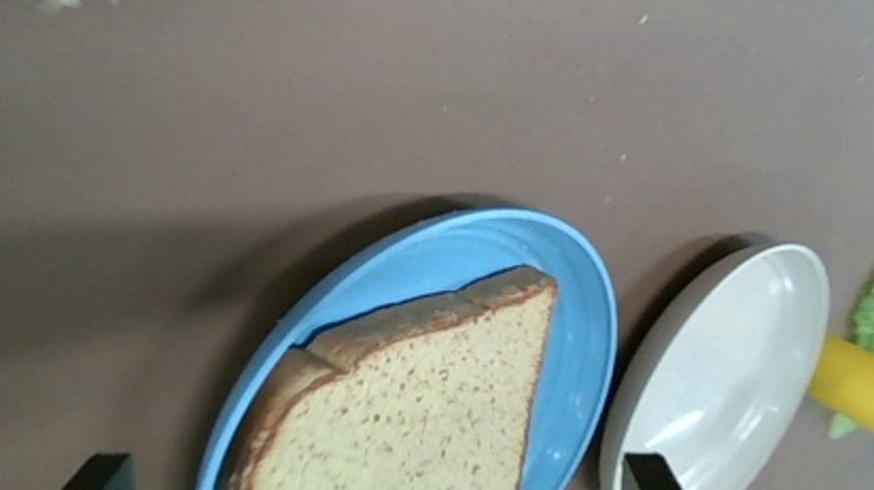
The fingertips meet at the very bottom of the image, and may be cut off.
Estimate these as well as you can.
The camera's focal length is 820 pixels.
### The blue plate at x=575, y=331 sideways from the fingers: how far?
Looks like 7.5 centimetres right.

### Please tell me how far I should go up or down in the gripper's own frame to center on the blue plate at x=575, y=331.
Go 3.5 centimetres down.

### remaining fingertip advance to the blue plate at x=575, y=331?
I'd say 20.9 centimetres.

